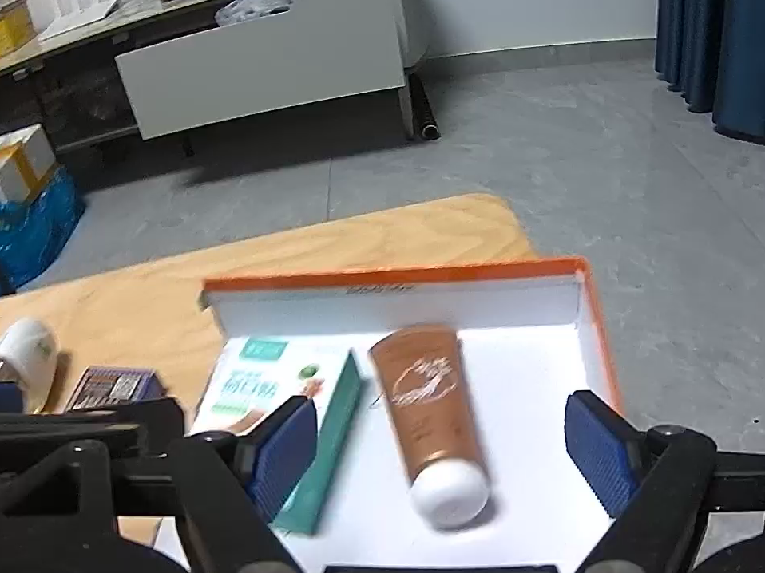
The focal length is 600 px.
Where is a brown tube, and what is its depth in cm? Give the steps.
Location: (421, 370)
Endpoints: (389, 410), (467, 394)
Size in pixels = sqrt((467 - 389)^2 + (410 - 394)^2) = 80 px
True size: about 3.9 cm
Depth = focal length * true size / size in pixels = 600 * 3.9 / 80 = 29.2 cm
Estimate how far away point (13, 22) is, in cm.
121.1
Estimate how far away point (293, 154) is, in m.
1.40
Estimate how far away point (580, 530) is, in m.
0.24
